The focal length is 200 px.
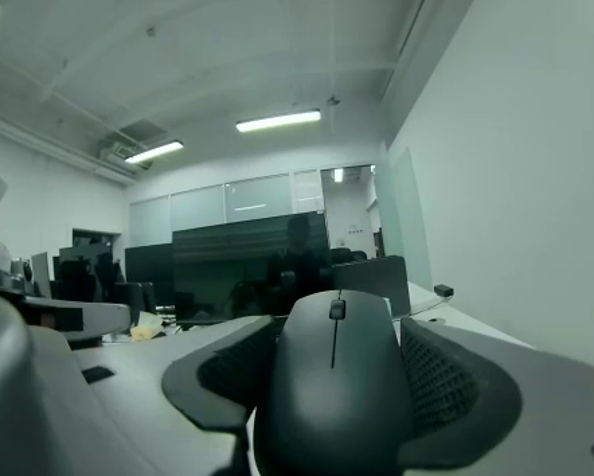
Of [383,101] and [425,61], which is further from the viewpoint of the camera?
[383,101]

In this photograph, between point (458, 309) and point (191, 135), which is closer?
point (458, 309)

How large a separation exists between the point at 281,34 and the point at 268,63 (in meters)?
0.59

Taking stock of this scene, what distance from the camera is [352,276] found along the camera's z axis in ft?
2.56

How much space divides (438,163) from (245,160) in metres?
3.50

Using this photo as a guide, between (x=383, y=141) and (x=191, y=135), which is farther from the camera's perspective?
(x=191, y=135)

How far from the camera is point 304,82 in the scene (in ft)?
10.32

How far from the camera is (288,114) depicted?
2799 mm

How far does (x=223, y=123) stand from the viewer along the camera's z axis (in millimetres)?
4066

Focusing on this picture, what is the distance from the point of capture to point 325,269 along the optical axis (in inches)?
29.23

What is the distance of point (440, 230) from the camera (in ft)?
6.32

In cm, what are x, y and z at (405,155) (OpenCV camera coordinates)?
(154.3, -119.5, 251.2)

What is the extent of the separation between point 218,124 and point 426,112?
4.14m

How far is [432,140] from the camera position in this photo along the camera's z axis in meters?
1.78

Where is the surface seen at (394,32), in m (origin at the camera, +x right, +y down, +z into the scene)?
(1.342, -3.106, 1.953)

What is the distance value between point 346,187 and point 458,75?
2761 mm

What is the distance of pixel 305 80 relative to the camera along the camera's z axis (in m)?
3.08

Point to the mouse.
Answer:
(335, 405)
